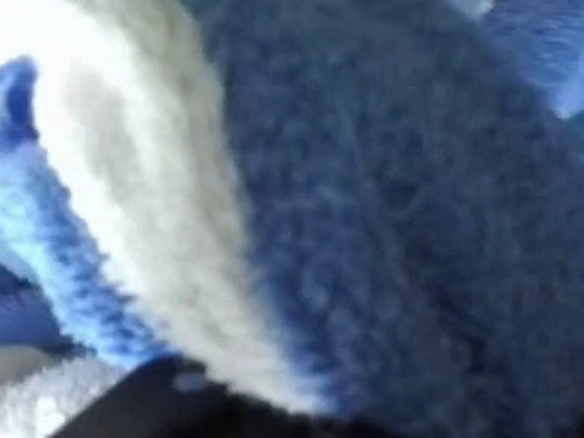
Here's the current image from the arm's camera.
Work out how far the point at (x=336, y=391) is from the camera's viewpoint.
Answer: 4.3 inches
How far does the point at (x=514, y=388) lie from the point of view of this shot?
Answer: 4.6 inches
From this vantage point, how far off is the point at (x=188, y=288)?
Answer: 4.5 inches
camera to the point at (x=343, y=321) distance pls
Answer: 4.4 inches
